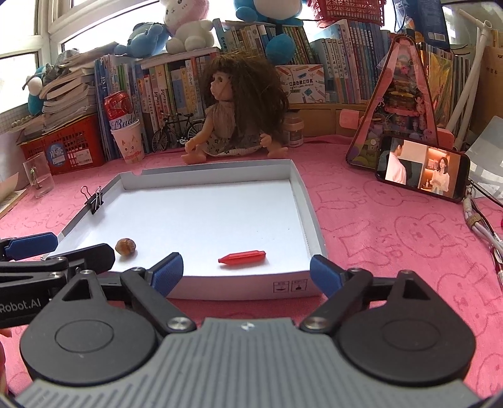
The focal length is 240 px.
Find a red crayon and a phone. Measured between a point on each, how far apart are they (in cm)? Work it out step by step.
Red crayon: pixel (250, 257), depth ≈ 21.8 cm
Phone: pixel (420, 166), depth ≈ 29.6 cm
Offset across the image ≈ 29.0 cm
Depth offset = 29.6 - 21.8 = 7.8 cm
Straight-line distance = √(offset across the image² + depth offset²) = √(29.0² + 7.8²) = 30.0 cm
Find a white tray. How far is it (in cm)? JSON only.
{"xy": [205, 213], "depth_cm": 30.0}
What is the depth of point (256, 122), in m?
0.436
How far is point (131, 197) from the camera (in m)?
0.356
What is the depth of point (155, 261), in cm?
22.8
